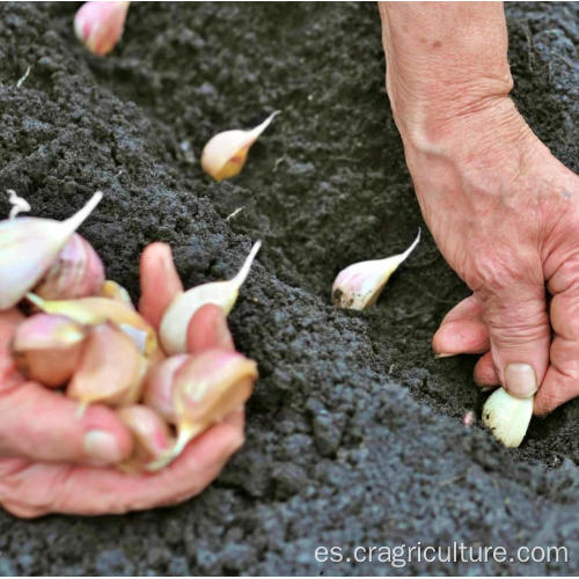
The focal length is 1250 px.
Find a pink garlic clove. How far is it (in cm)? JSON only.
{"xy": [207, 395], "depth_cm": 38.0}
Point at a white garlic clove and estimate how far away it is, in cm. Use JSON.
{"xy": [198, 300], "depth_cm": 42.5}
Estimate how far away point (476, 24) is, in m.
0.482
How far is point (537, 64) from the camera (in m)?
0.569
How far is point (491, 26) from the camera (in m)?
0.487
